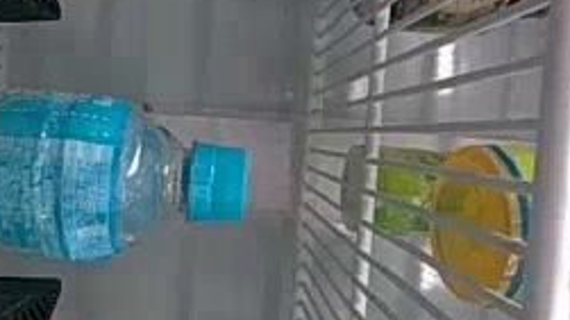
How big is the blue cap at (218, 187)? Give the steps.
Physical size ~ 2.8 cm
Opposite edges: (218, 146), (218, 219)
Size in pixels = 219 - 146 = 73 px
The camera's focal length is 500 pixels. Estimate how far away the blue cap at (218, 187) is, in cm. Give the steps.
Distance from the camera = focal length * physical size / size in pixels = 500 * 2.8 / 73 = 19.2 cm
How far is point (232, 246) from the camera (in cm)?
47.2
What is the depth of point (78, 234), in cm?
16.8
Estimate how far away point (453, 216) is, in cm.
18.5
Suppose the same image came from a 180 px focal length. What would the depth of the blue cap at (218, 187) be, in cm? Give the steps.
Distance from the camera = focal length * physical size / size in pixels = 180 * 2.8 / 73 = 6.9 cm
